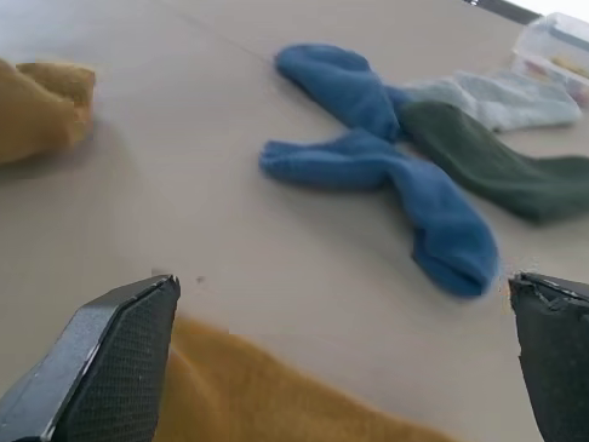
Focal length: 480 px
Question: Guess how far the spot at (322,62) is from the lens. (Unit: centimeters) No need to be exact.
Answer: Around 38 cm

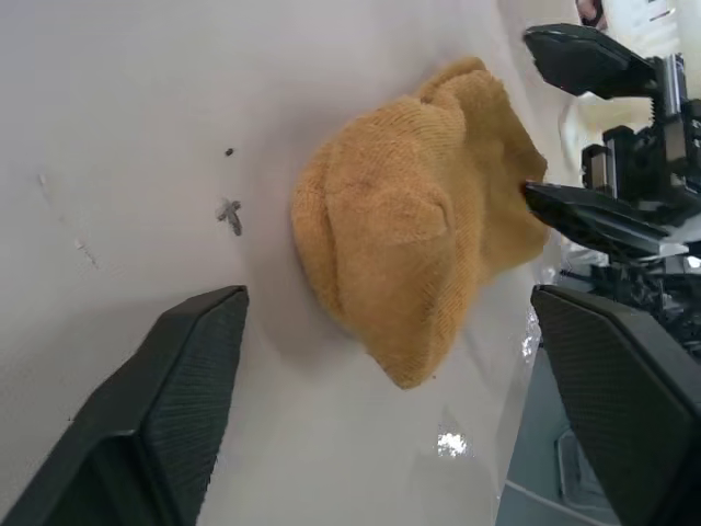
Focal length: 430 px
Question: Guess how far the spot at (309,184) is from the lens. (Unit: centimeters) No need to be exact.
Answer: Around 12 cm

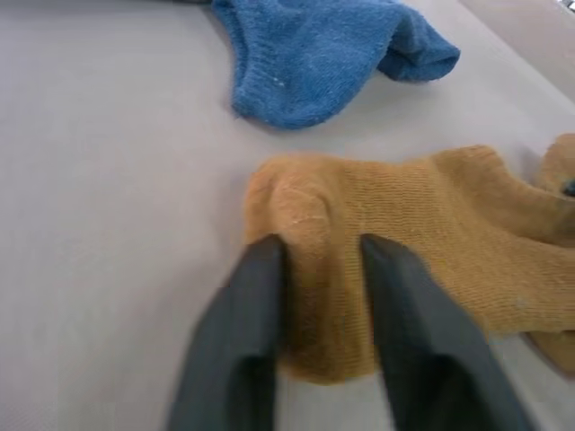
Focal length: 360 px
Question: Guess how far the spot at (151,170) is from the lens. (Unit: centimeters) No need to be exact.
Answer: Around 12 cm

